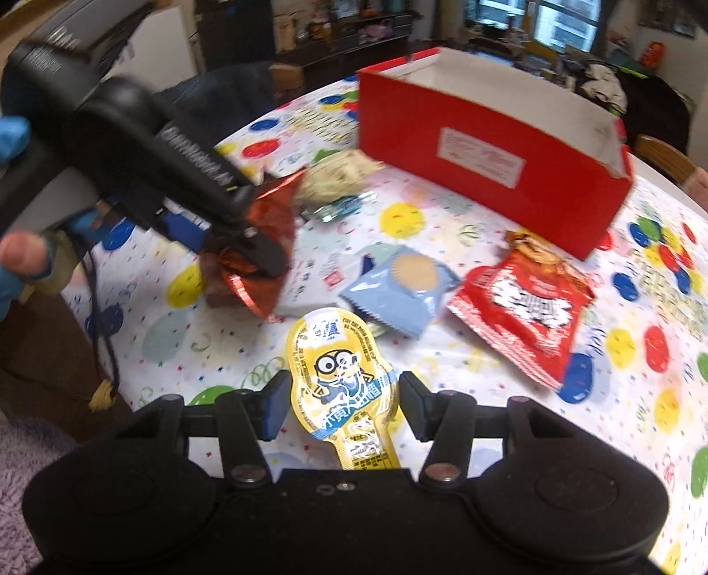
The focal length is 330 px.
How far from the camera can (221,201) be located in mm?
118

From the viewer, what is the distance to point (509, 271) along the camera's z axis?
0.225 meters

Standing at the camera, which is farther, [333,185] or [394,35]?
[394,35]

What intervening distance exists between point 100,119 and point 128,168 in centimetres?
2.9

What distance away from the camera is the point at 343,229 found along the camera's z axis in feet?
0.956

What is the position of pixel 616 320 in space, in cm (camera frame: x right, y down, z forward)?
(24.6, 1.7, 22.9)

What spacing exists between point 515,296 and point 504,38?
3478mm

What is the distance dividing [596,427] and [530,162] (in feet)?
0.728

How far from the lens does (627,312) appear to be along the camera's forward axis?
0.763ft

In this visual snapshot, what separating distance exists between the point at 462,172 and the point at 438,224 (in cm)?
6.1

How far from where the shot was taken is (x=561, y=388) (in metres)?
0.201

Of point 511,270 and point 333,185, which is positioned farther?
point 333,185

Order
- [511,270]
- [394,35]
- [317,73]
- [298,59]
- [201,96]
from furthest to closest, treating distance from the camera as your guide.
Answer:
[394,35], [317,73], [298,59], [201,96], [511,270]

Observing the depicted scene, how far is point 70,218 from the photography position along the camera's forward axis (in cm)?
10.9

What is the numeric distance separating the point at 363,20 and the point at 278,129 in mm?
3403

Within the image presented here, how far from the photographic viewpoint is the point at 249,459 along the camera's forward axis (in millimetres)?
62

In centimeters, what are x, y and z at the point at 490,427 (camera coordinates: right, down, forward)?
(4.2, 3.7, 8.6)

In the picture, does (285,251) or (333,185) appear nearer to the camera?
(285,251)

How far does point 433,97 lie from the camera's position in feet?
0.805

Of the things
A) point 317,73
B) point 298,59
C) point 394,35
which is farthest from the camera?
point 394,35

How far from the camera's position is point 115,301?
0.254m

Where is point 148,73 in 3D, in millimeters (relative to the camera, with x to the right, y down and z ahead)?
(-1107, -1278, 1252)

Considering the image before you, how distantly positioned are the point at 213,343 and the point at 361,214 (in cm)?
17.5
